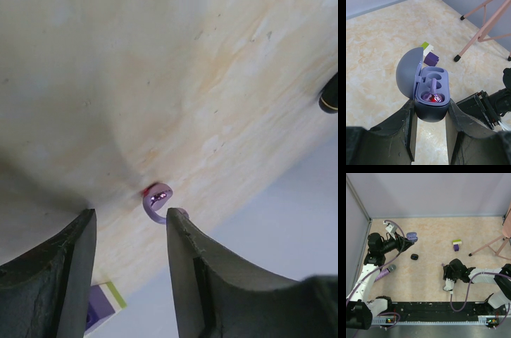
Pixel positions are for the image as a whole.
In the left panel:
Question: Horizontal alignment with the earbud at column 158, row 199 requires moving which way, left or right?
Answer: Right

